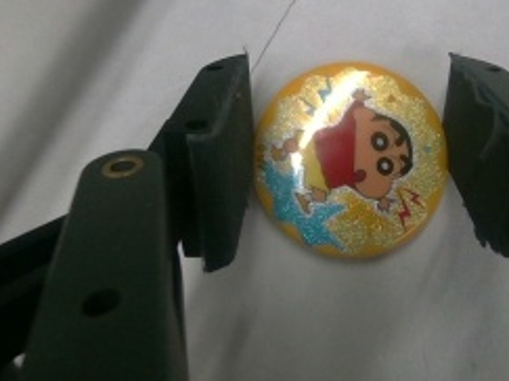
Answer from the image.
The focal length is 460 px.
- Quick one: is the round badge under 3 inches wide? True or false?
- true
